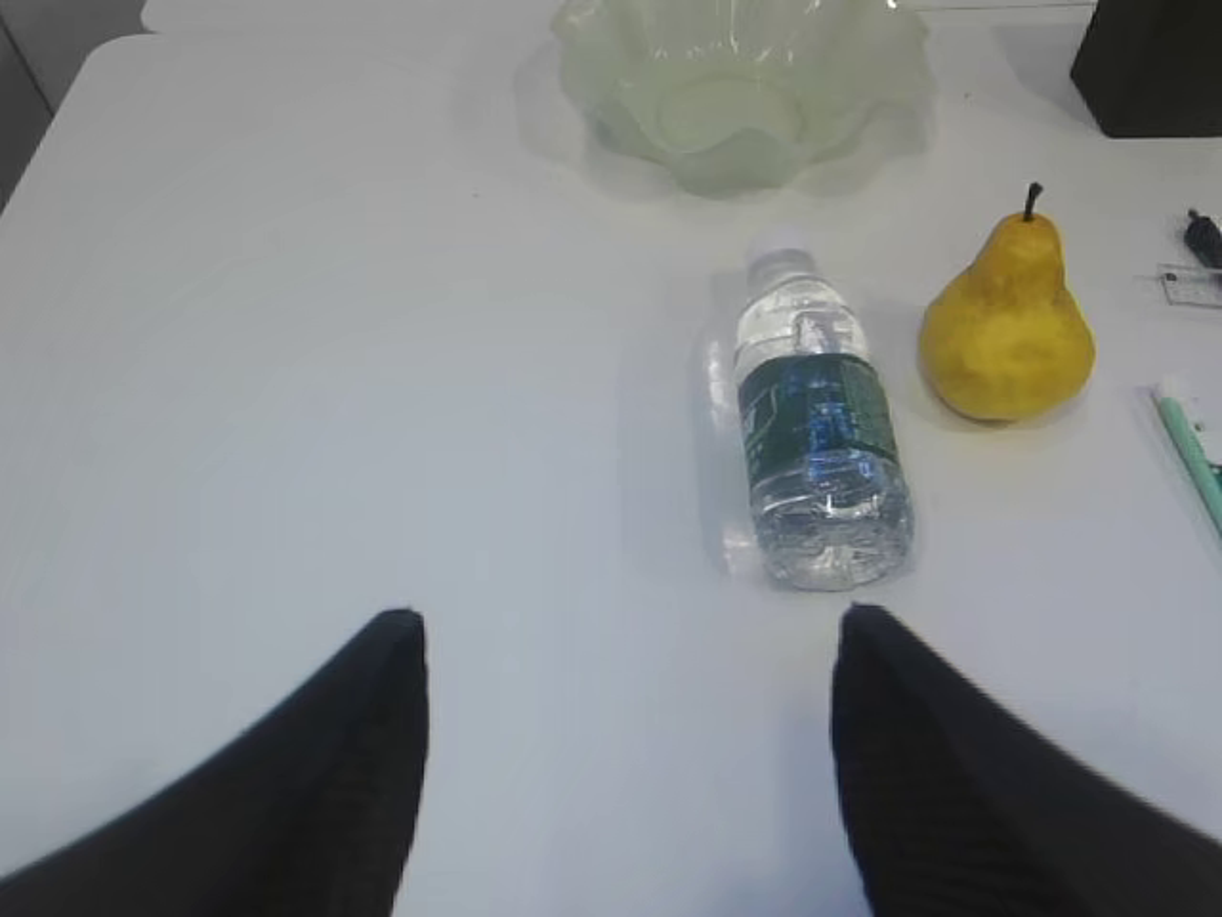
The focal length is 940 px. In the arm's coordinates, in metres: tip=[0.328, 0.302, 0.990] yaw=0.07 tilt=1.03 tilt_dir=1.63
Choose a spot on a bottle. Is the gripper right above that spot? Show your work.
Bottle: at (820, 440)
Going straight down, the gripper lands: below the picture
Gap right in the picture ~ 0.080 m
Gap up in the picture ~ 0.169 m
Picture right, in the arm's axes = (cos(yaw), sin(yaw)) = (cos(0.07), sin(0.07)) = (0.998, 0.070)
Picture up, in the arm's axes = (-sin(yaw), cos(yaw)) = (-0.070, 0.998)
Move = gap right * picture right + gap up * picture up = 0.080 * (0.998, 0.070) + 0.169 * (-0.070, 0.998) = (0.068, 0.174) m
Goal = tip + move = (0.328, 0.302) + (0.068, 0.174) = (0.396, 0.476) m
Distance to move = sqrt(0.068**2 + 0.174**2) = 0.187 m
Lined up (within 0.02 m)? 0.187 >= 0.02, so no
